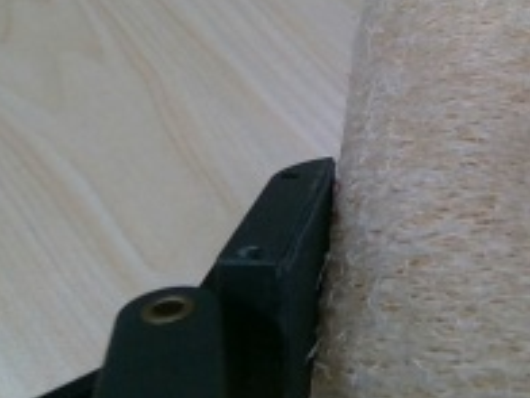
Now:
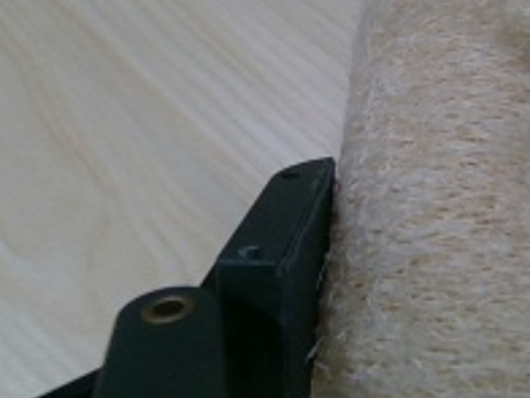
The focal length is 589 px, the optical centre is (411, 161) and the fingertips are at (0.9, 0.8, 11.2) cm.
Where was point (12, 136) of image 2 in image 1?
[142, 151]
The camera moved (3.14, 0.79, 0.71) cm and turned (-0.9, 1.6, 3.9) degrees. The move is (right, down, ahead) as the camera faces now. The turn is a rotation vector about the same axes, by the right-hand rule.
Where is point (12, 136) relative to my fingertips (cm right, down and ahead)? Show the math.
In image 1: (142, 151)
Lens distortion: small
With the camera's turn undone = (142, 151) rotated by (0.9, -1.6, -3.9) degrees = (121, 161)
Disparity in x = 121 - 12 = 109 px
Pixels from centre = 121 - 411 = -290 px
Depth = (focal length · move right - pixels from centre · move ahead) / disparity = (589 · 3.14 - (-290) · 0.71) / 109 = (1849.46 - (-205.9)) / 109 = 2055.36 / 109 = 18.9 cm
Right of the camera = (x - centre x) · depth / focal length = (12 - 411) · 18.9 / 589 = -12.8 cm
Down from the camera = (y - centre y) · depth / focal length = (136 - 161) · 18.9 / 589 = -0.8 cm
From the fingertips = (right, down, depth) - fingertips = (-12.8, -0.8, 18.9) - (0.9, 0.8, 11.2) = (-13.7, -1.6, 7.7) cm
If I closed now, would that point be between the fingertips? no
